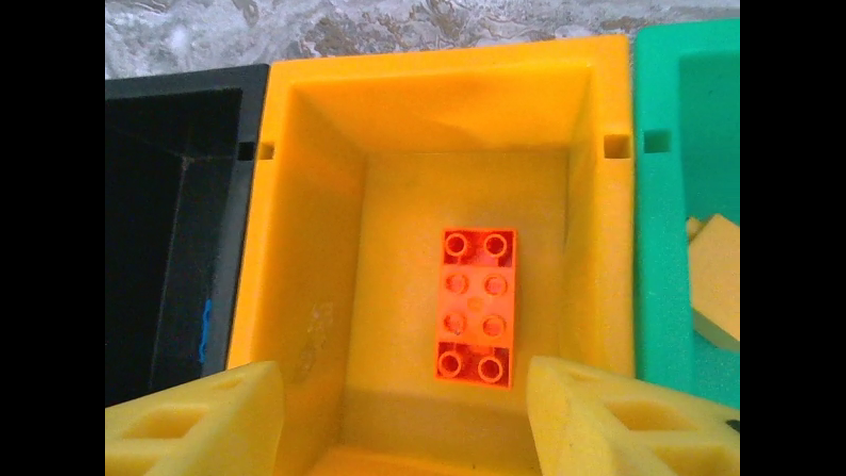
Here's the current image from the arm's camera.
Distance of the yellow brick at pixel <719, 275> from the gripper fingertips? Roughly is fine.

From the fingertips, the distance to the yellow brick at pixel <719, 275> comes to 12 centimeters.

